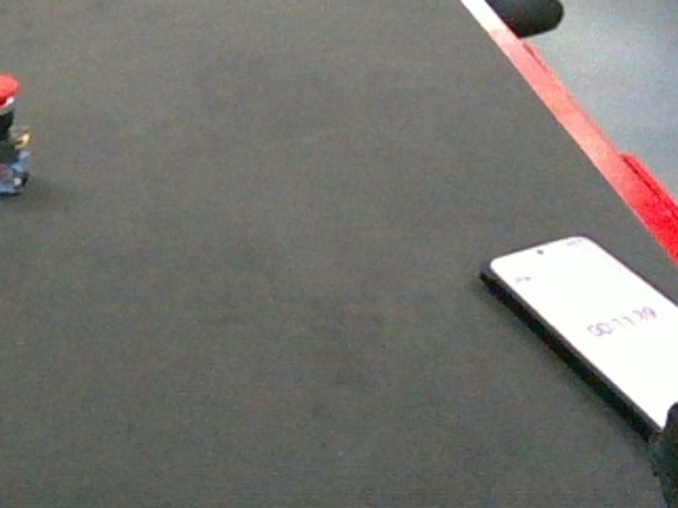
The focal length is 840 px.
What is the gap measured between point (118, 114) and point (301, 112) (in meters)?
0.159

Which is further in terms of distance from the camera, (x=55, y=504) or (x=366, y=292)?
(x=366, y=292)

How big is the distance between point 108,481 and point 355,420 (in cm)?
12.1

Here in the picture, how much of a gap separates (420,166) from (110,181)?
0.237m

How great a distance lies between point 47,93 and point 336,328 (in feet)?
1.360

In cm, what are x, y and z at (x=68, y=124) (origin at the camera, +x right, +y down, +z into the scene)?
(-22.6, -10.8, 68.3)

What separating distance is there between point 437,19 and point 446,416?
66.1 cm

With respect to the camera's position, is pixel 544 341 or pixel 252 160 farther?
pixel 252 160

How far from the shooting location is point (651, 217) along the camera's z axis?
616 mm

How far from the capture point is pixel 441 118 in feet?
2.449

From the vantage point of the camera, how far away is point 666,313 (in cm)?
48.8

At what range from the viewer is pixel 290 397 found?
0.424 meters

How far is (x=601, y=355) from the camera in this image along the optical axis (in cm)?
45.4

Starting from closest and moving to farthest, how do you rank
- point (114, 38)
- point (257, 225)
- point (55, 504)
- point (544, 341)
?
1. point (55, 504)
2. point (544, 341)
3. point (257, 225)
4. point (114, 38)

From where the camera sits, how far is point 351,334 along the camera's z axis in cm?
47.2

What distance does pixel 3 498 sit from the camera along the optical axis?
0.356 meters

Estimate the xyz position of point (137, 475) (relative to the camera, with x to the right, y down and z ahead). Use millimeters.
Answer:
(-91, 100, 375)

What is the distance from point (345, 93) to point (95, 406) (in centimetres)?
45.3

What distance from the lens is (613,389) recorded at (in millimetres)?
436

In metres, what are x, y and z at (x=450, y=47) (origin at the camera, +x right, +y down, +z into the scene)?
(0.115, -0.219, 0.908)

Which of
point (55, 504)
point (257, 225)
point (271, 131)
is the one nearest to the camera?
point (55, 504)

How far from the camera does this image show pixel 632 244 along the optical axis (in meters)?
0.577

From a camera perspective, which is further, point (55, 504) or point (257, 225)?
point (257, 225)
